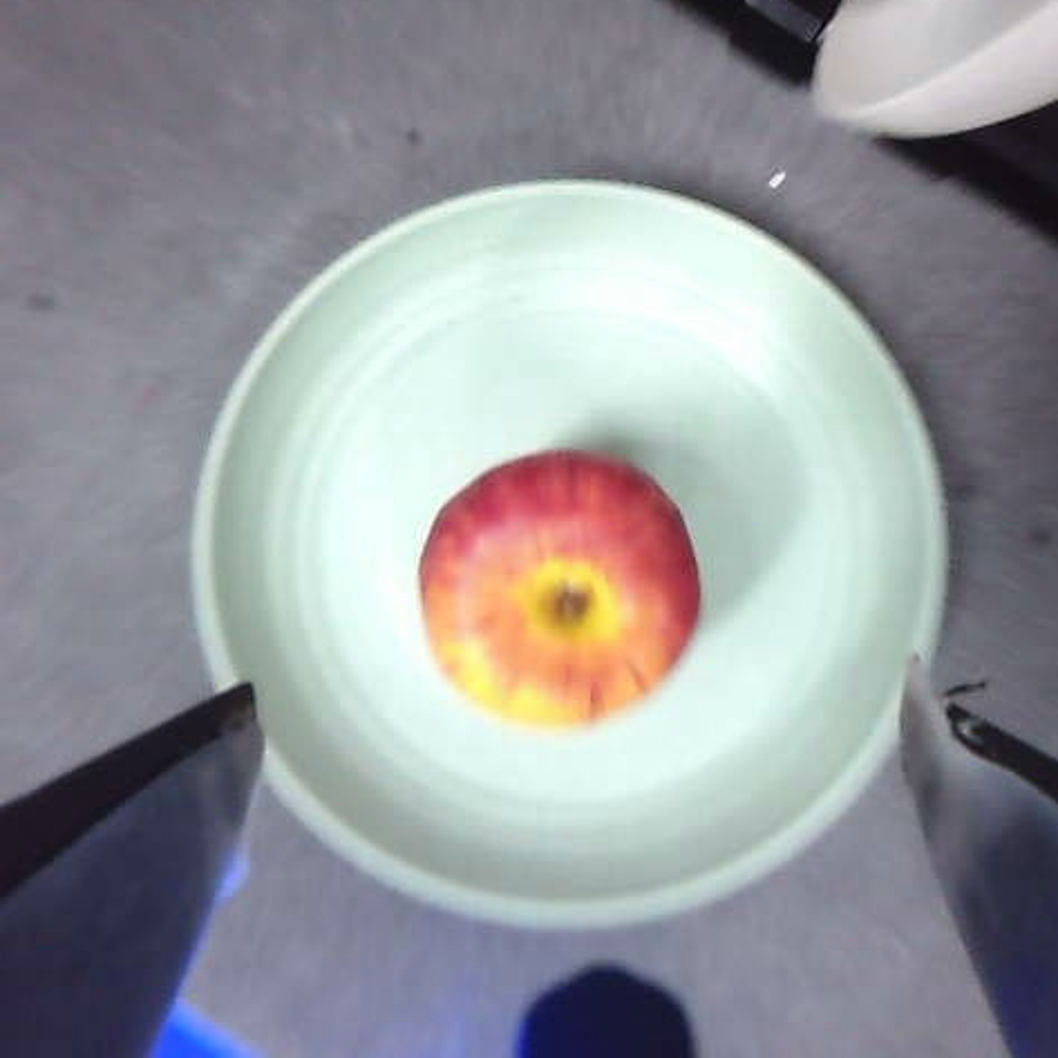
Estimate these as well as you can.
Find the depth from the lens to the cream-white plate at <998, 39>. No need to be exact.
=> I'd estimate 17cm.
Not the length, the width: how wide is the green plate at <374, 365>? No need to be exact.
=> Approximately 20cm.
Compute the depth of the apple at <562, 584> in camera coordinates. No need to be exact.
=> That's 23cm.
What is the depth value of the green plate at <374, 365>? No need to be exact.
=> Roughly 29cm from the viewpoint.
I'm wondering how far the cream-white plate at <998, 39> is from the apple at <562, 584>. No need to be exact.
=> I'd say 13cm.
